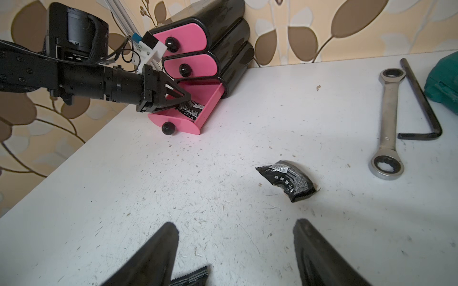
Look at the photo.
1. As seen in the picture, which way should the gripper move horizontally to close the gap between itself and the black cookie packet @ x=191, y=108?
left
2. Does a forward move of 0.3 meters take the gripper's fingertips past the ratchet wrench @ x=388, y=119?
yes
3. Gripper needs clearance from the ratchet wrench @ x=388, y=119. Right or left?
left
